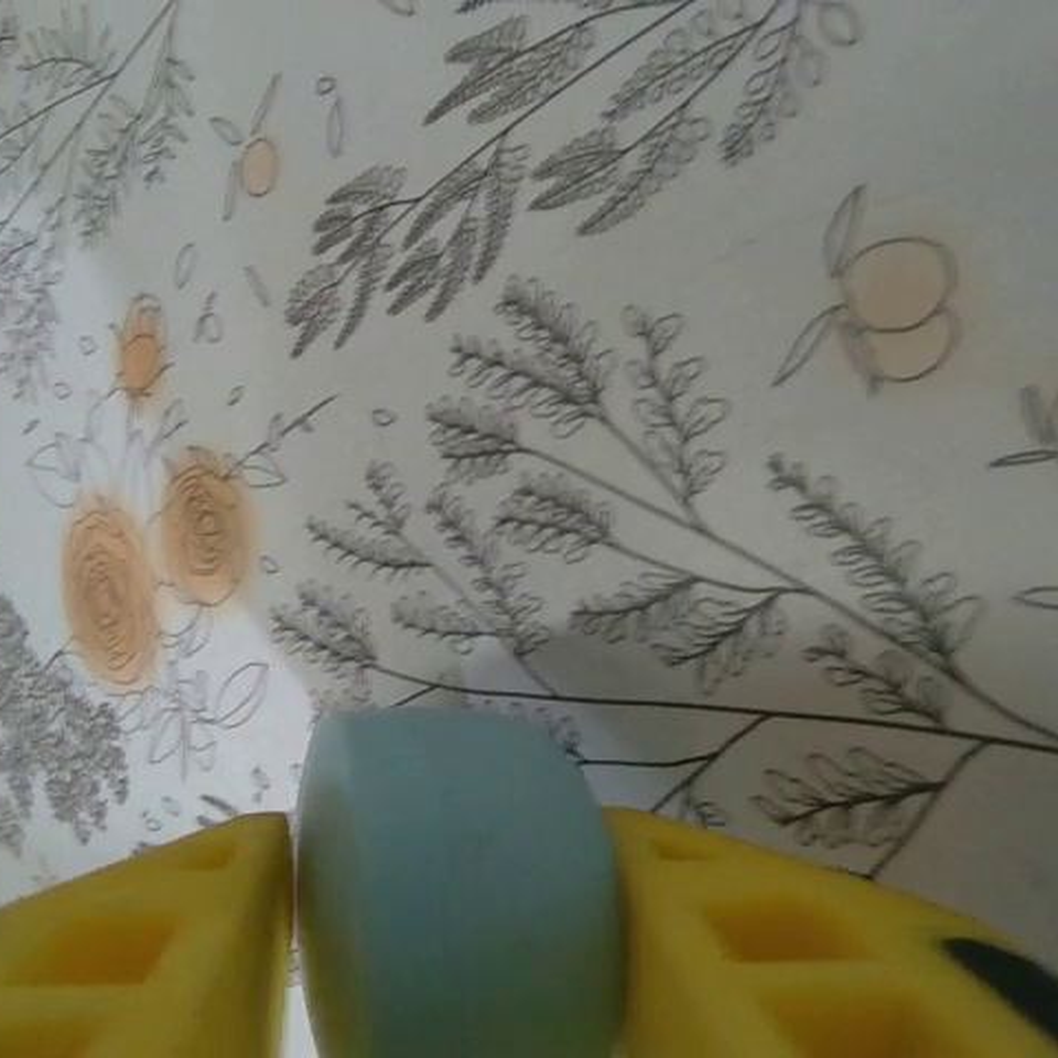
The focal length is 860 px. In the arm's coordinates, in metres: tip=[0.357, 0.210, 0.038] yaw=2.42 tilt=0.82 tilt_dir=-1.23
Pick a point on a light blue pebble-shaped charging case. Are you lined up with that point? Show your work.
Light blue pebble-shaped charging case: at (459, 871)
Spot straight below the gripper: (442, 856)
Offset right in the image ≈ 0.012 m
Offset up in the image ≈ 0.006 m
Image right, in the arm's axes = (cos(yaw), sin(yaw)) = (cos(2.42), sin(2.42)) = (-0.751, 0.661)
Image up, in the arm's axes = (-sin(yaw), cos(yaw)) = (-0.661, -0.751)
Move = offset right × image right + offset up × image up = 0.012 × (-0.751, 0.661) + 0.006 × (-0.661, -0.751) = (-0.013, 0.003) m
New position = tip + move = (0.357, 0.210) + (-0.013, 0.003) = (0.344, 0.213) m
Length of the move = √((-0.013)² + 0.003²) = 0.013 m
Lined up (within 0.02 m)? 0.013 < 0.02, so yes
